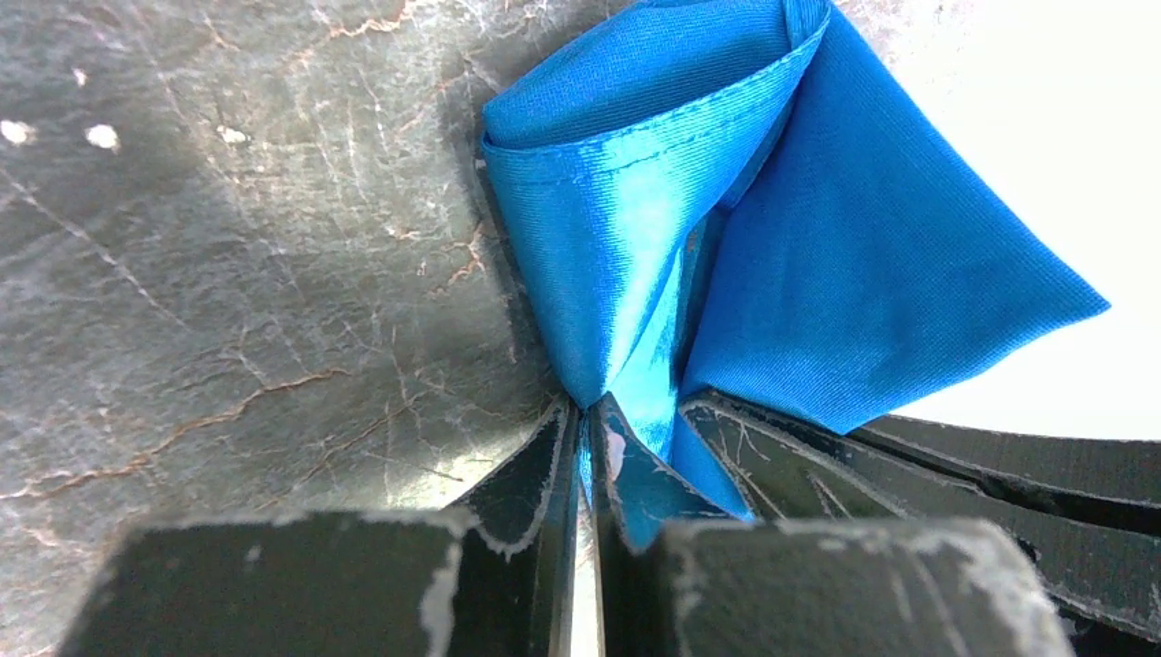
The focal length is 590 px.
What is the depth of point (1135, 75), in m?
0.52
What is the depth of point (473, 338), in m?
0.12
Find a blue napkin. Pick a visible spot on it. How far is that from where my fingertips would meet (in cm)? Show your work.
Where the fingertips would meet: at (582, 404), depth ≈ 14.9 cm
Blue napkin: at (775, 256), depth ≈ 14.3 cm
Forward = object depth − fingertip depth = 14.3 − 14.9 = -0.6 cm
Right of the fingertips ≈ 4.7 cm
Down from the fingertips ≈ -3.6 cm
Total distance = √(forward² + right² + down²) = √((-0.6)² + 4.7² + (-3.6)²) = 6.0 cm
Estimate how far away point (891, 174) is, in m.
0.12
